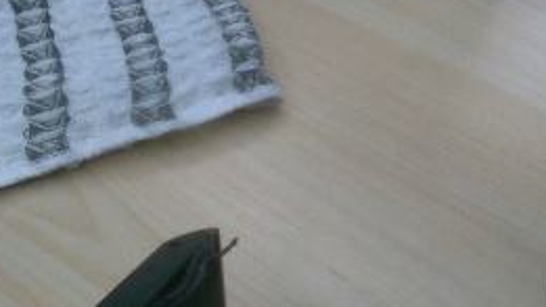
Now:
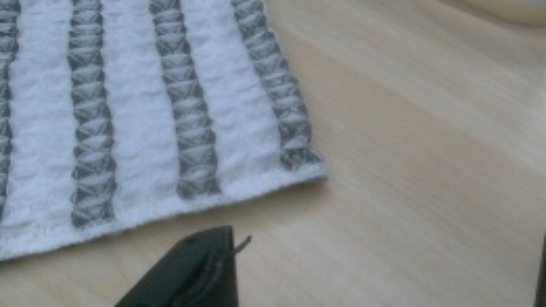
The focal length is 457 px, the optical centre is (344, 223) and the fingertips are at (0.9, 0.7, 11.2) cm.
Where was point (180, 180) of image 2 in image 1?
[134, 108]
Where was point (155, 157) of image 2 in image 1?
[108, 90]
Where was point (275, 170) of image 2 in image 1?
[228, 93]
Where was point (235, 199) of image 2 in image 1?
[190, 123]
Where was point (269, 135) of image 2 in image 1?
[220, 60]
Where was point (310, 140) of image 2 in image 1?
[262, 64]
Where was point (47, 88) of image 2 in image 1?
out of view
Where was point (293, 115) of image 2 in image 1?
[244, 39]
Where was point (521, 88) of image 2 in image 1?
[471, 6]
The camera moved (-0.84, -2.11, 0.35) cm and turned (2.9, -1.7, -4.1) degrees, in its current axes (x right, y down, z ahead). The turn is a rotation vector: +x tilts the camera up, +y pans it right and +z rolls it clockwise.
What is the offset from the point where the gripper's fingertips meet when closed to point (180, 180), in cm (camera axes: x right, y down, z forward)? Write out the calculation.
Match in image 1: (134, 108)
Lens distortion: small
Corrected for the turn = (134, 108) rotated by (-2.9, 1.7, 4.1) degrees = (160, 120)
Shift in y = 120 - 180 = -60 px
Pixels from centre = 120 - 223 = -103 px
Depth = (focal length × move down - pixels from centre × move ahead) / shift = (457 × (-2.11) - (-103) × 0.35) / (-60) = (-964.27 - (-36.05)) / (-60) = -928.22 / (-60) = 15.5 cm
Right of the camera = (x - centre x) × depth / focal length = (180 - 344) × 15.5 / 457 = -5.6 cm
Down from the camera = (y - centre y) × depth / focal length = (180 - 223) × 15.5 / 457 = -1.5 cm
From the fingertips = (right, down, depth) - fingertips = (-5.6, -1.5, 15.5) - (0.9, 0.7, 11.2) = (-6.5, -2.2, 4.3) cm
Between the fingers? no
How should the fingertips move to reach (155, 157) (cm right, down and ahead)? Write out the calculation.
Match in image 1: (108, 90)
Lens distortion: small
Corrected for the turn = (108, 90) rotated by (-2.9, 1.7, 4.1) degrees = (137, 101)
Shift in y = 101 - 157 = -56 px
Pixels from centre = 101 - 223 = -122 px
Depth = (focal length × move down - pixels from centre × move ahead) / shift = (457 × (-2.11) - (-122) × 0.35) / (-56) = (-964.27 - (-42.7)) / (-56) = -921.57 / (-56) = 16.5 cm
Right of the camera = (x - centre x) × depth / focal length = (155 - 344) × 16.5 / 457 = -6.8 cm
Down from the camera = (y - centre y) × depth / focal length = (157 - 223) × 16.5 / 457 = -2.4 cm
From the fingertips = (right, down, depth) - fingertips = (-6.8, -2.4, 16.5) - (0.9, 0.7, 11.2) = (-7.7, -3.1, 5.3) cm
Between the fingers? no
